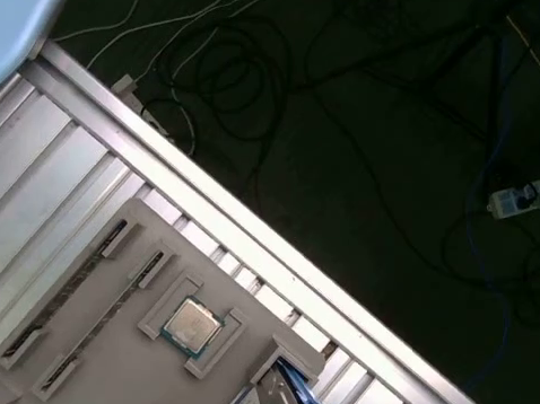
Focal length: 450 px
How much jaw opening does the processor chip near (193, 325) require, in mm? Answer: I'd say 34 mm.
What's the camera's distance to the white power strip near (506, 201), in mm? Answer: Depth: 1208 mm.
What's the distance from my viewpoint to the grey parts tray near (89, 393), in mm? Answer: Depth: 350 mm.
